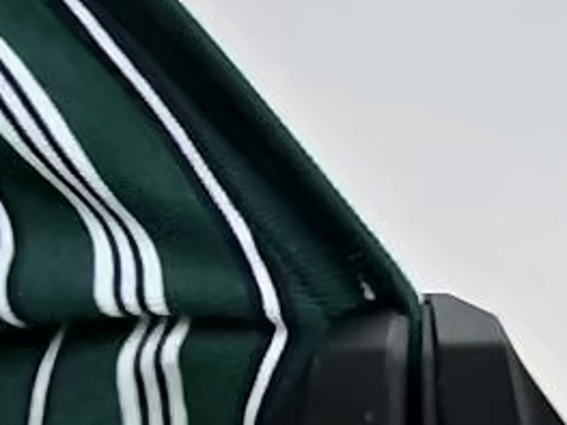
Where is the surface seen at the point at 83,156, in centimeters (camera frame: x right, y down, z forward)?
(-2.9, -0.8, 10.6)

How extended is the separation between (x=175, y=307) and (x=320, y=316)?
2.3 centimetres

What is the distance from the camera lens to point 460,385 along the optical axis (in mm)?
65

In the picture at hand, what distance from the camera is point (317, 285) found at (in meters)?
0.094

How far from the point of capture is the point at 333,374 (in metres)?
0.068

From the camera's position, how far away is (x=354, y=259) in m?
0.089

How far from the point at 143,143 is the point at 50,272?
0.025 m

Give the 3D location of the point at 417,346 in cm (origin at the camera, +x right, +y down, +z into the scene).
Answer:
(1.6, 1.6, 7.8)

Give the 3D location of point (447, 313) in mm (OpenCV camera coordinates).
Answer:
(19, 12, 75)

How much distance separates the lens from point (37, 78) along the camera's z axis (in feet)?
0.353

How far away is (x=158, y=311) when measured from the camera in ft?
0.340

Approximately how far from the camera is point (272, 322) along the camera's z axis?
0.097m

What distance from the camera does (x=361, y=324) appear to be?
77 mm

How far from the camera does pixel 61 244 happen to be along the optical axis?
0.357ft

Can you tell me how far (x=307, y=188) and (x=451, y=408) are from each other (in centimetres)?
4.2

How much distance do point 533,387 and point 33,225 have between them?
0.080 metres
